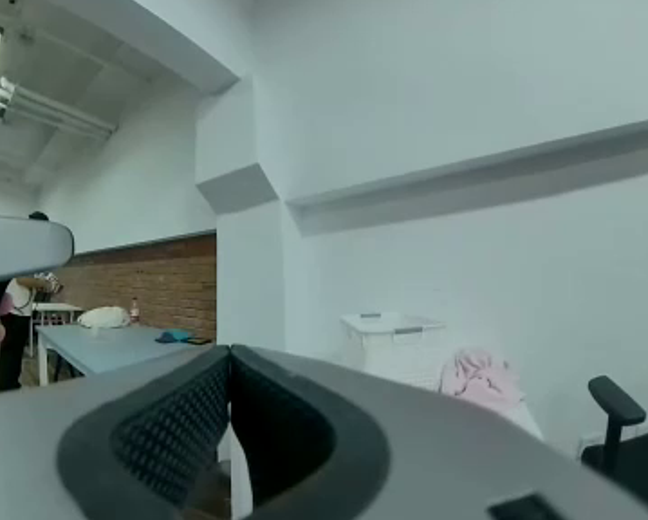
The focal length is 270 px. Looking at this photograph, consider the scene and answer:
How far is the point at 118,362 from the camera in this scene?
91.0cm

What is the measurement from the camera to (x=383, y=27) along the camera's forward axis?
1.04 metres

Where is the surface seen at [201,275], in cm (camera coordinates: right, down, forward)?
(-76.4, 11.4, 161.9)

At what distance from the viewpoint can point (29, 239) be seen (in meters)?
0.07

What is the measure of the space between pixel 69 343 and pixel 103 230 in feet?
4.86

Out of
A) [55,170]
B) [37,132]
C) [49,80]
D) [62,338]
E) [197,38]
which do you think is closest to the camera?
[197,38]

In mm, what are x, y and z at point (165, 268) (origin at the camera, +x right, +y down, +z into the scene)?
(-1138, 88, 1768)

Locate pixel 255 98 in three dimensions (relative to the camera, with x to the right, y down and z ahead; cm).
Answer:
(-28.0, -74.4, 109.9)

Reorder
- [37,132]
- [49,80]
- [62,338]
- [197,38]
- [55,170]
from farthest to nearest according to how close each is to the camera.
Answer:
1. [55,170]
2. [37,132]
3. [49,80]
4. [62,338]
5. [197,38]

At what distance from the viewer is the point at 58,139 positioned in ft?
7.44

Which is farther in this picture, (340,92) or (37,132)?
(37,132)

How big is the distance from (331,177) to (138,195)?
1642 mm

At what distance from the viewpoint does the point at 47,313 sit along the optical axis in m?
2.00

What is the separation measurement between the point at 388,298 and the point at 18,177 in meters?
5.92

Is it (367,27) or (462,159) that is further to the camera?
(367,27)

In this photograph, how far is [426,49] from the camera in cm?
97.8

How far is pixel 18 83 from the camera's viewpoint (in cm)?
124.8

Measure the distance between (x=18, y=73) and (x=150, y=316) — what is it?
281.8 cm

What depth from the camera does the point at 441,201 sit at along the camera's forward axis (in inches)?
44.13

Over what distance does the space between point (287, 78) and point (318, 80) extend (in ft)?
0.62

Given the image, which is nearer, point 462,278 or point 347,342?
point 347,342

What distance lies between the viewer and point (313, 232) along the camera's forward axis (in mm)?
1339

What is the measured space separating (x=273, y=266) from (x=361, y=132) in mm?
680
